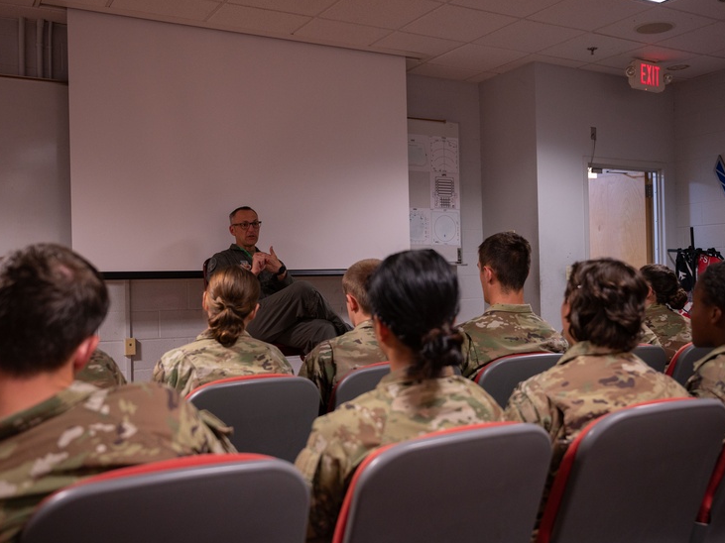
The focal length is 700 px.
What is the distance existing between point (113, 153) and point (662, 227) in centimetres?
476

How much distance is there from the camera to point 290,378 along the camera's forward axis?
1.98 meters

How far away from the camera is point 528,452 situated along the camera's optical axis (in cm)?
112

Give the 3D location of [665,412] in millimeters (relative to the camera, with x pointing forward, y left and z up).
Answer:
(1222, -542, -253)

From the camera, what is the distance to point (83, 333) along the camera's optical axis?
1.07 metres

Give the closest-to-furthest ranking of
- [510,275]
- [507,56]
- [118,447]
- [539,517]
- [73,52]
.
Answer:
[118,447] → [539,517] → [510,275] → [73,52] → [507,56]

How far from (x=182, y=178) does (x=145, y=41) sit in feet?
3.01

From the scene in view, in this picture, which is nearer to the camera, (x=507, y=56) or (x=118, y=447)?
(x=118, y=447)

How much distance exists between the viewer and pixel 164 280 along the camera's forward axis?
4906mm

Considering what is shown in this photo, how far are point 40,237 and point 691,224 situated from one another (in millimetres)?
5350

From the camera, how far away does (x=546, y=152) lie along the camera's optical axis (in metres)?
5.74

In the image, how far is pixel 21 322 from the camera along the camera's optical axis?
1011 millimetres

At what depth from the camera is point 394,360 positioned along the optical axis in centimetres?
135

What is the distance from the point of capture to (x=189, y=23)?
4786mm

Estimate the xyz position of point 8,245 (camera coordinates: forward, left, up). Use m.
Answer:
(4.47, 2.19, 0.16)

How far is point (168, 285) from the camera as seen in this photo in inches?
193

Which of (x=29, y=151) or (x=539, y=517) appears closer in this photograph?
(x=539, y=517)

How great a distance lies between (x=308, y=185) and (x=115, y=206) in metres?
1.37

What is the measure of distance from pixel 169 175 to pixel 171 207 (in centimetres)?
21

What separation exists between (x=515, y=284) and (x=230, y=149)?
2873mm

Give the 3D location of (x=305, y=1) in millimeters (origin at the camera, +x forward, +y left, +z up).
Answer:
(4396, 348, 1679)

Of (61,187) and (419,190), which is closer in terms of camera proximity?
(61,187)

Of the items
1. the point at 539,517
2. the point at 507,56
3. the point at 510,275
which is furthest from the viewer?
the point at 507,56
